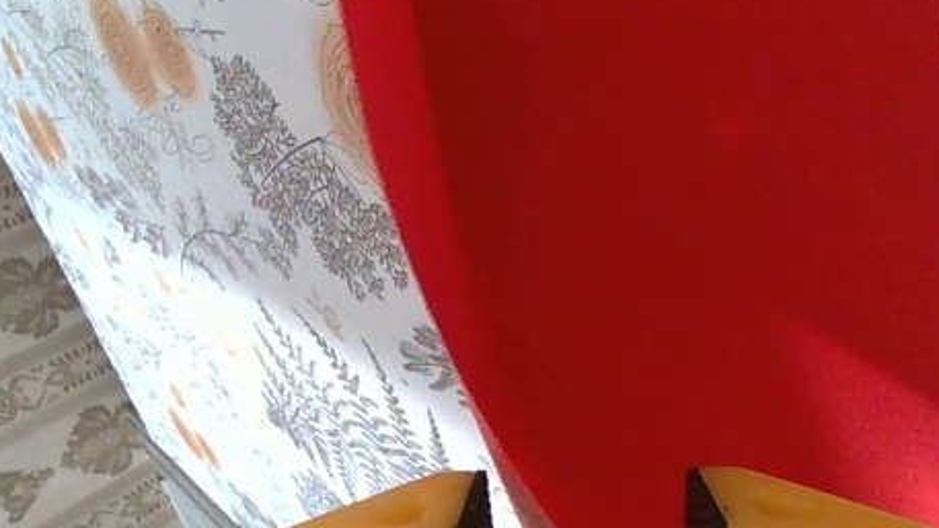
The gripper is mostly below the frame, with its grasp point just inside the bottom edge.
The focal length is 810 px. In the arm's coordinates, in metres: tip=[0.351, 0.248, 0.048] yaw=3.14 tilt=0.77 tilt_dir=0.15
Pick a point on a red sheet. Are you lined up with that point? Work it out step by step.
Red sheet: at (652, 64)
Going straight down, the gripper lands at: (750, 357)
Offset right in the picture ≈ -0.019 m
Offset up in the picture ≈ 0.039 m
Picture right, in the arm's axes = (cos(yaw), sin(yaw)) = (cos(3.14), sin(3.14)) = (-1.000, 0.002)
Picture up, in the arm's axes = (-sin(yaw), cos(yaw)) = (-0.002, -1.000)
Move = offset right × picture right + offset up × picture up = -0.019 × (-1.000, 0.002) + 0.039 × (-0.002, -1.000) = (0.019, -0.039) m
New position = tip + move = (0.351, 0.248) + (0.019, -0.039) = (0.370, 0.209) m
Length of the move = √(0.019² + (-0.039)²) = 0.043 m
Lined up (within 0.02 m)? 0.043 ≥ 0.02, so no
